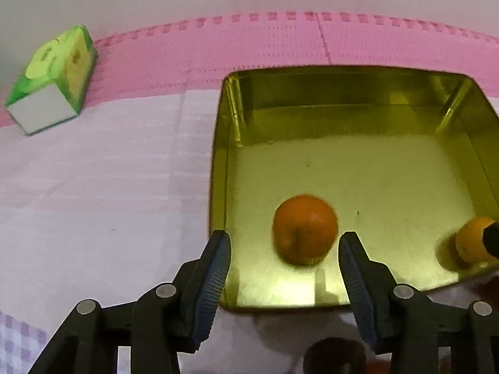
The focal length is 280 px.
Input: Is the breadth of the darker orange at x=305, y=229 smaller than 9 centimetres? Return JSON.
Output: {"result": true}
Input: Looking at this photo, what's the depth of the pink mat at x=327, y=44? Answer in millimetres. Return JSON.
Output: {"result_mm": 309}
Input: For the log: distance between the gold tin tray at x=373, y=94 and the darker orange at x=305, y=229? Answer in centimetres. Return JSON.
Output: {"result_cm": 14.8}
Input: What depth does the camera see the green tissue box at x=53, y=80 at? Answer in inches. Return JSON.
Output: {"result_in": 8.3}
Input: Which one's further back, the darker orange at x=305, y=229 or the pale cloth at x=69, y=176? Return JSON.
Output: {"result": "pale cloth"}
